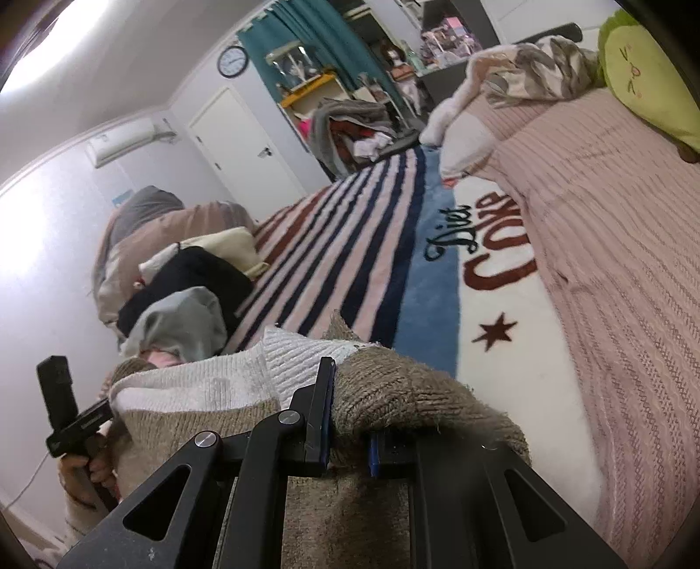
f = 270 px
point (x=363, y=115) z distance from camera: 1.498 metres
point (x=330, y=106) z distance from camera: 1.414 metres
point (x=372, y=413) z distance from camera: 0.074 metres
